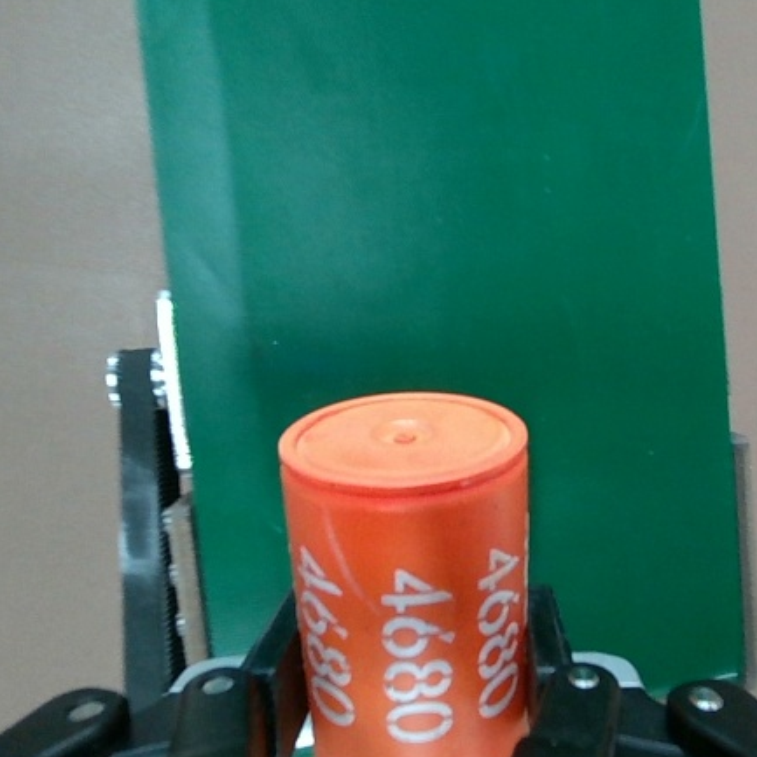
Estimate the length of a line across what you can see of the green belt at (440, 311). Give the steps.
Physical span ≈ 14.6 cm
Endpoints: (177, 331), (721, 291)
Span in the image = √((721 - 177)² + (331 - 291)²) = 545 px
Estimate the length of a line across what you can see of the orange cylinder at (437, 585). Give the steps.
Physical span ≈ 4.2 cm
Endpoints: (295, 590), (527, 583)
Span in the image = √((527 - 295)² + (590 - 583)²) = 232 px
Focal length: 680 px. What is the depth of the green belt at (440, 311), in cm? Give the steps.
Depth = focal length · physical span / span in the image = 680 · 14.6 / 545 = 18.2 cm
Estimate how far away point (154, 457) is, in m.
0.194
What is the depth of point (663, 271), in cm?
18.7
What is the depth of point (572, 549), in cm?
19.0
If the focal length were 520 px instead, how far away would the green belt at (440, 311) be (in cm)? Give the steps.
Depth = focal length · physical span / span in the image = 520 · 14.6 / 545 = 13.9 cm
